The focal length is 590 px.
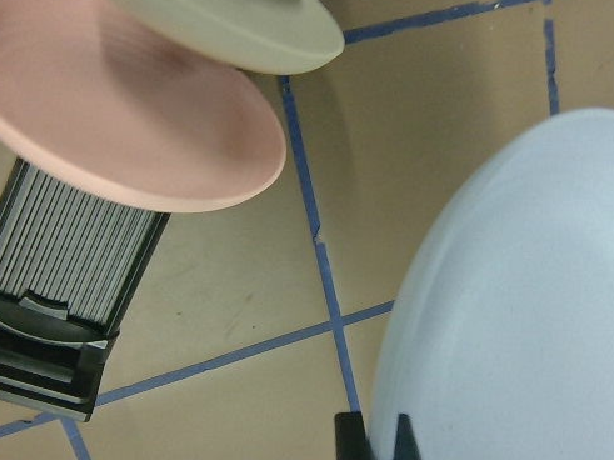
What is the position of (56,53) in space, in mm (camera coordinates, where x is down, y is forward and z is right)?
(-109, 369, -154)

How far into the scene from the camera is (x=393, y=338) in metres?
0.15

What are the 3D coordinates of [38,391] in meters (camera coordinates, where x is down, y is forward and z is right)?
(0.117, 0.430, -0.194)

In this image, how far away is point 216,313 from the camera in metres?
0.51

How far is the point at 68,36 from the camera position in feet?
1.24

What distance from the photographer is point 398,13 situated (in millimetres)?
471

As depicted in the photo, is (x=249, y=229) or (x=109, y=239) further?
(x=249, y=229)

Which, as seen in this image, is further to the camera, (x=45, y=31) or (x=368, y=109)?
(x=368, y=109)

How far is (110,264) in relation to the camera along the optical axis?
0.46m

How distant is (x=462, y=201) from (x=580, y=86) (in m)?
0.43

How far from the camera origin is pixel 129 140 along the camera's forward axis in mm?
354

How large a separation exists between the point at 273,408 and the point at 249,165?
272 mm

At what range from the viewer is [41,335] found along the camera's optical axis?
451 mm

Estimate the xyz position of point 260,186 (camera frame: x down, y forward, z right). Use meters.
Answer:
(-0.026, 0.349, -0.027)

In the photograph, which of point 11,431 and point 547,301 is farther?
point 11,431

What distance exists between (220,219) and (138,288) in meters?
0.09

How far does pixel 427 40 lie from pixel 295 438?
38.3 centimetres

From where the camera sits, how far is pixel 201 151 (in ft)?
1.24

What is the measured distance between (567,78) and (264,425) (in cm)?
42.4

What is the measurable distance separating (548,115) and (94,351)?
43.8 centimetres

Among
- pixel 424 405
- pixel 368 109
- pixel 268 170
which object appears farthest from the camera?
pixel 368 109

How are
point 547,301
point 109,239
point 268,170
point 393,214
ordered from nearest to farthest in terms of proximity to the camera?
1. point 547,301
2. point 268,170
3. point 109,239
4. point 393,214

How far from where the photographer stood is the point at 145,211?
0.45m
